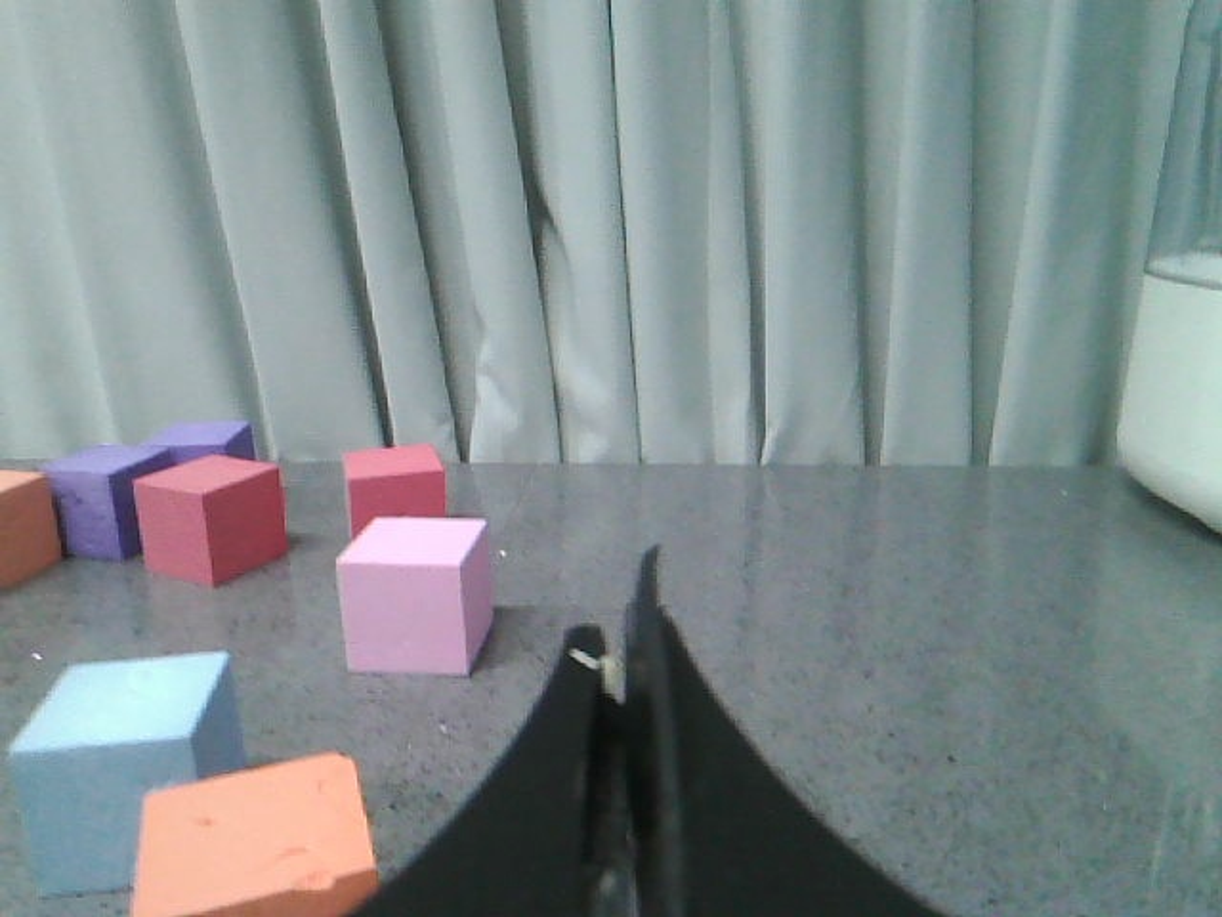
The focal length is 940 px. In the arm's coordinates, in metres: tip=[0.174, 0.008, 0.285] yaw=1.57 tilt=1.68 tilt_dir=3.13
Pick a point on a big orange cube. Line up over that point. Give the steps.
Big orange cube: pixel (270, 841)
Where the gripper would land: below the image
Offset right in the image: about -0.106 m
Offset up in the image: about 0.130 m
Image right, in the arm's axes = (cos(yaw), sin(yaw)) = (cos(1.57), sin(1.57)) = (0.001, 1.000)
Image up, in the arm's axes = (-sin(yaw), cos(yaw)) = (-1.000, 0.001)
Move = offset right * image right + offset up * image up = -0.106 * (0.001, 1.000) + 0.130 * (-1.000, 0.001) = (-0.130, -0.106) m
New position = tip + move = (0.174, 0.008) + (-0.130, -0.106) = (0.044, -0.098) m
Distance to move = sqrt((-0.130)^2 + (-0.106)^2) = 0.168 m
Lined up already (within 0.02 m)? 0.168 >= 0.02, so no
